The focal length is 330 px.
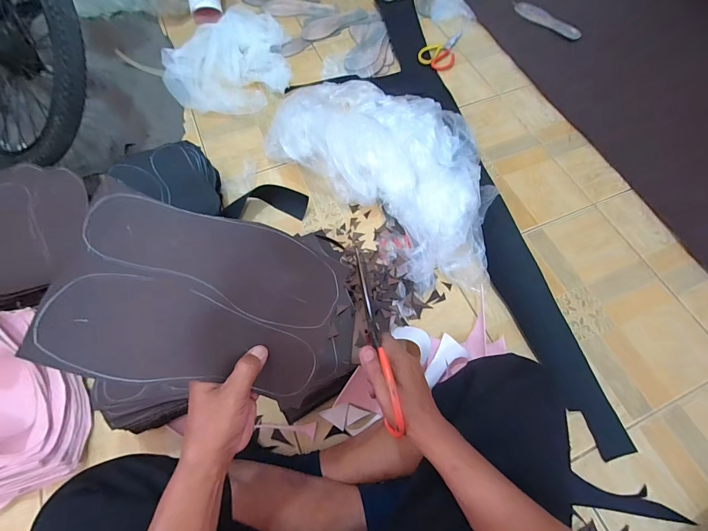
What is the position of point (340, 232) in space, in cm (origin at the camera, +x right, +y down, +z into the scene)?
(-3.1, -7.3, 74.1)

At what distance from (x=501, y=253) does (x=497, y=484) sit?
44.8cm

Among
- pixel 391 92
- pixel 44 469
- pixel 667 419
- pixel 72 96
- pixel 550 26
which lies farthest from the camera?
pixel 550 26

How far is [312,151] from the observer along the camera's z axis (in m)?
0.723

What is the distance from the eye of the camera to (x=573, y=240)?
0.729 m

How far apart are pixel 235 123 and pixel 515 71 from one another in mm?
807

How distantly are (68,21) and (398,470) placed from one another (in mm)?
973

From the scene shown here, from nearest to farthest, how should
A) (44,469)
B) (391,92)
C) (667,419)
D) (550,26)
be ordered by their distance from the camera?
(44,469), (667,419), (391,92), (550,26)

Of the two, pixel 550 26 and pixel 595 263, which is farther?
pixel 550 26

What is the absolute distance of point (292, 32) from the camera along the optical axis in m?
1.030

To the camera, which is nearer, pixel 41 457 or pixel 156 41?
pixel 41 457

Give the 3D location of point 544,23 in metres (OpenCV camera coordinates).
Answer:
(0.614, -0.778, 1.075)

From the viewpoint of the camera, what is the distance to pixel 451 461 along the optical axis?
350mm

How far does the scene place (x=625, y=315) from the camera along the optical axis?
65.2 centimetres

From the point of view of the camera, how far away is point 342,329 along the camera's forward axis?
0.601m

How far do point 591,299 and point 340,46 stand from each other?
0.952 metres

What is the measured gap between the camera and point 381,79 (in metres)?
0.954

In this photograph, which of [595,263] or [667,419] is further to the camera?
[595,263]

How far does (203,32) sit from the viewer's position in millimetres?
937

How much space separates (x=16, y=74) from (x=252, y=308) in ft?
2.896

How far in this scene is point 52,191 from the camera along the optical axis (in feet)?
2.180

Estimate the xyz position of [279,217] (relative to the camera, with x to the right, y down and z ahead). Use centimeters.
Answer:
(-16.7, -10.7, 74.7)

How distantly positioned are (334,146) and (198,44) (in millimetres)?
552
